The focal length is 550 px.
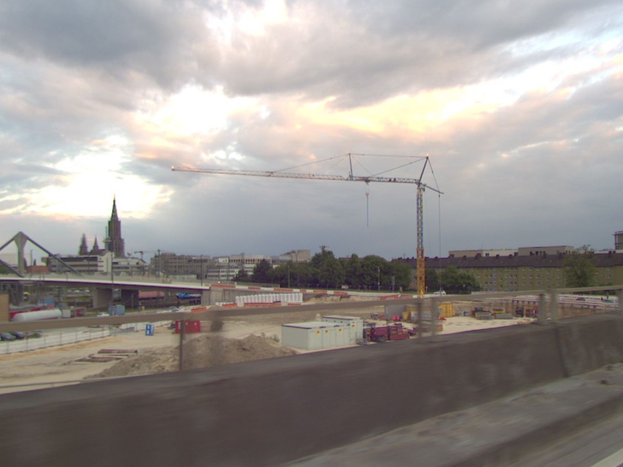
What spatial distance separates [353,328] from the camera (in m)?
75.5

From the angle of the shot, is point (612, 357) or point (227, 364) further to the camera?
point (227, 364)

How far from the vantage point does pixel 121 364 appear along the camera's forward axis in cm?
4673

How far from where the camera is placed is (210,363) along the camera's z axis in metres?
46.3

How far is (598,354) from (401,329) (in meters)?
74.6

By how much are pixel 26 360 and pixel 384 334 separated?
51.2 meters

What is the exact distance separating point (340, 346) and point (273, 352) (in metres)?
25.6

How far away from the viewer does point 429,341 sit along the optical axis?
245 feet

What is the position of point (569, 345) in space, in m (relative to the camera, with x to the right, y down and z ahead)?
(2.97, 1.26, 6.40)

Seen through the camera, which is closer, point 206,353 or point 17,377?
point 206,353

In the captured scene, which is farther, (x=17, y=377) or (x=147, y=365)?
(x=17, y=377)

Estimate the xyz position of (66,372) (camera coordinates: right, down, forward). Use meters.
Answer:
(-27.25, 14.82, 59.18)

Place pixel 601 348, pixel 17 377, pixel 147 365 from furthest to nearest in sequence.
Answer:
pixel 17 377, pixel 147 365, pixel 601 348

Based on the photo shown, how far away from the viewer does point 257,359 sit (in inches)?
1868

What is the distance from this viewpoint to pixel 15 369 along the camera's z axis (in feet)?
225

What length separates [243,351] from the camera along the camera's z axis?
48.1m

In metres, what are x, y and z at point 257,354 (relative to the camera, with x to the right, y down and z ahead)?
(-4.87, 10.32, 47.85)

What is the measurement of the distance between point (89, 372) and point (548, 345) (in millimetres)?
60271

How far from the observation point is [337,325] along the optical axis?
242 ft

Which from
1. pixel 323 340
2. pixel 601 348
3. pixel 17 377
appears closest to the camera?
pixel 601 348

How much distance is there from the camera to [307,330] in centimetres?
7085

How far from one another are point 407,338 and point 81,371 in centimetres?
4446

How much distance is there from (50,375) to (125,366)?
52.0 ft
